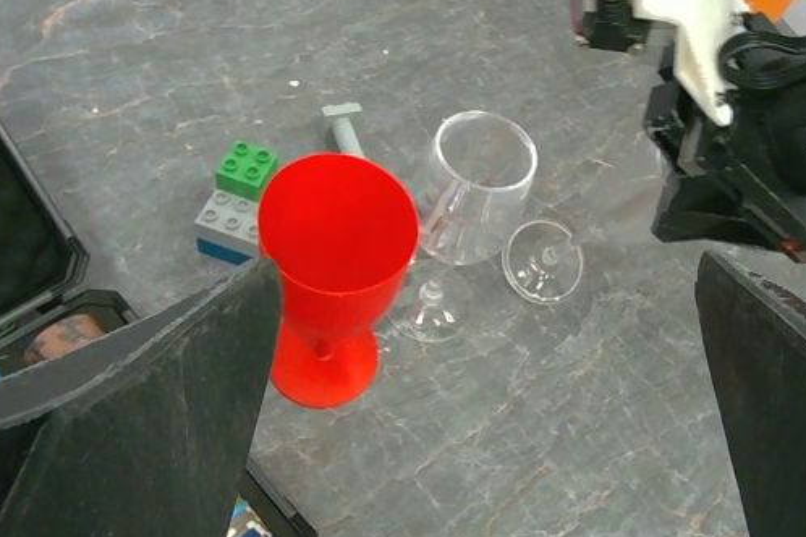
If I nudge the gripper to the left, will it move toward the red plastic goblet? True or false?

true

Does the grey peg have to be shifted right or left in the frame to come in line with the gripper?

right

